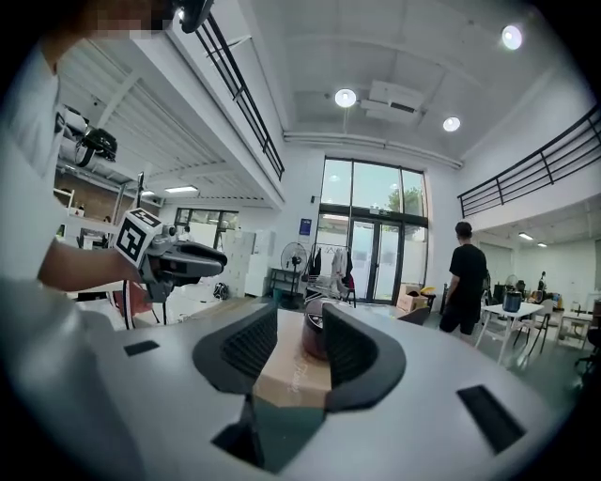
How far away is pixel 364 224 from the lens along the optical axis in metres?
3.939

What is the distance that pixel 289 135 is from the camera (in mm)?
3999

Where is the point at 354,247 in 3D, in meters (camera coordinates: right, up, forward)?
(1.516, -0.310, 3.895)

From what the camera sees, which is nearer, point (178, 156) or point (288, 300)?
point (178, 156)

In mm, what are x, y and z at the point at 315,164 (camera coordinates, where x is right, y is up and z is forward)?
(434, 2245, 4160)

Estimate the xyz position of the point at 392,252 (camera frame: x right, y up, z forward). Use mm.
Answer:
(2674, -454, 3716)

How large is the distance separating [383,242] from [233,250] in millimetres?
4230

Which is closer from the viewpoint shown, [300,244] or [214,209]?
[300,244]

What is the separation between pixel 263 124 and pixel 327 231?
10.248 ft

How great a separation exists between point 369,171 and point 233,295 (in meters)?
5.544

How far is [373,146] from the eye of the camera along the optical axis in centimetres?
372.2

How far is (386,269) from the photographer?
12.083 feet

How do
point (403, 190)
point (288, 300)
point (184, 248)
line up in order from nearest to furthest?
1. point (184, 248)
2. point (288, 300)
3. point (403, 190)

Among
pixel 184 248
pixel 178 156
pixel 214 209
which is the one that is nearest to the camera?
pixel 184 248

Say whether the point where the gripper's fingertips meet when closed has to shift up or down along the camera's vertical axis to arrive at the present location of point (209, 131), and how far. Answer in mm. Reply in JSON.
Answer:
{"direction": "up", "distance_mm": 1269}

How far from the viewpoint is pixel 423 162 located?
356.7 centimetres

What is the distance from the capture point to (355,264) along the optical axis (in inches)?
150.95

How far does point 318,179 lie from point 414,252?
365.3cm

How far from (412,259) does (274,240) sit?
413.5 cm

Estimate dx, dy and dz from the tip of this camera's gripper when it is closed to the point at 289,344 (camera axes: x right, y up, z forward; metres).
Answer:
(-0.053, -0.514, 0.537)

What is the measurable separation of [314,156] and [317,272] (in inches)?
140.16

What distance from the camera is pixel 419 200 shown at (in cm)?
384.5

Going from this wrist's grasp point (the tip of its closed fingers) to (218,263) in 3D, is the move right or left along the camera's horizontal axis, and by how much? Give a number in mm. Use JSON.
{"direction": "left", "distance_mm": 136}

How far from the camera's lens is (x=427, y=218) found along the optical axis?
3656mm

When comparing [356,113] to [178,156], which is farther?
[356,113]

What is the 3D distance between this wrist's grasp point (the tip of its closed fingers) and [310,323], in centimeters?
57.3

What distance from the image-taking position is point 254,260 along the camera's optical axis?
3484 mm
